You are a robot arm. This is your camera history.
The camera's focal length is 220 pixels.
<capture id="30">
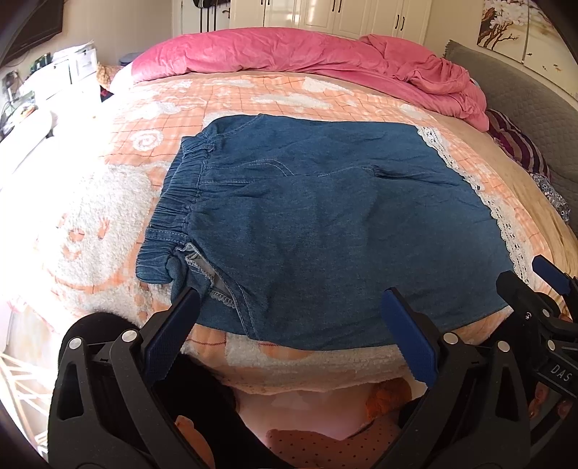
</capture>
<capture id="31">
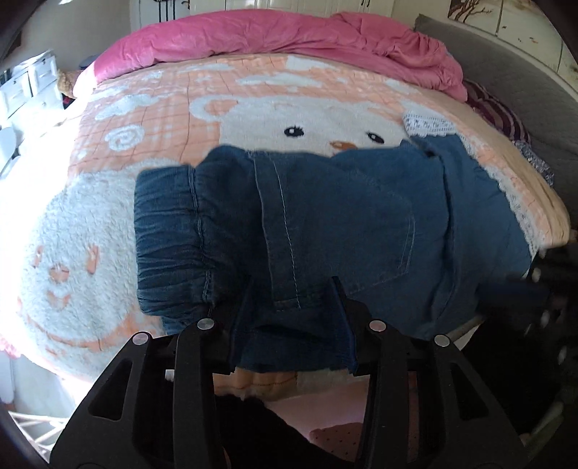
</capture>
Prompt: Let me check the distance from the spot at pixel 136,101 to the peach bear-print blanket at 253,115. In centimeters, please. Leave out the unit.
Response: 25.9

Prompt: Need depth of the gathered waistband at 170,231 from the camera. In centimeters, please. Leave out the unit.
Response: 9.7

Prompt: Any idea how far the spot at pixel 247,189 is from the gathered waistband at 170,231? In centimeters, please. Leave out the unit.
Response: 4.8

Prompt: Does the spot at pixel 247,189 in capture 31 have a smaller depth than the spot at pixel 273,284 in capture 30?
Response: Yes.

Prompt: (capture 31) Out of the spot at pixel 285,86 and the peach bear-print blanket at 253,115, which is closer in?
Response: peach bear-print blanket at 253,115

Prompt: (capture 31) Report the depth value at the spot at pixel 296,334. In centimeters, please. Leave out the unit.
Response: 11.2

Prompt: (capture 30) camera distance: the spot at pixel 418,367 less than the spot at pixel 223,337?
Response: Yes.

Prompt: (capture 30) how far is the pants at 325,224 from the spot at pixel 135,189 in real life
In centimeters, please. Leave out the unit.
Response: 21.8

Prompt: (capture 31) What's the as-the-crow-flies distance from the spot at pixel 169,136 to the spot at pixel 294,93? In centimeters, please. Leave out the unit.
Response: 23.0

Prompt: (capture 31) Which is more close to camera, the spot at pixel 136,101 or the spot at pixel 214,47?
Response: spot at pixel 136,101

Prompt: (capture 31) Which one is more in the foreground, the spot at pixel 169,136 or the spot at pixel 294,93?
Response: spot at pixel 169,136

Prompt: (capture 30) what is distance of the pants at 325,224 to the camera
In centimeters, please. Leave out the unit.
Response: 19.7

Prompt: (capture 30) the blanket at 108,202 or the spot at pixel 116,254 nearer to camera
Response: spot at pixel 116,254

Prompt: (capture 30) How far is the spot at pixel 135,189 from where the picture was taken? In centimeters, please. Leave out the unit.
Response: 21.5

